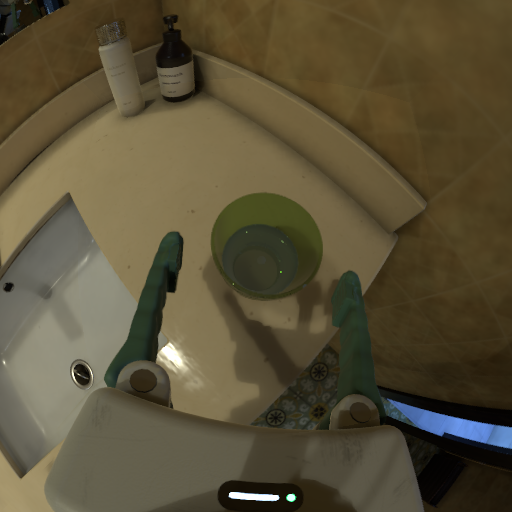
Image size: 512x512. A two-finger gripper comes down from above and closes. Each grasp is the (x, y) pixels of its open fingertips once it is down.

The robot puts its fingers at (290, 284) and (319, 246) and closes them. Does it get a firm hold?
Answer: No

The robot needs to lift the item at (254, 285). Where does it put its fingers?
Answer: [[209, 281], [315, 279]]

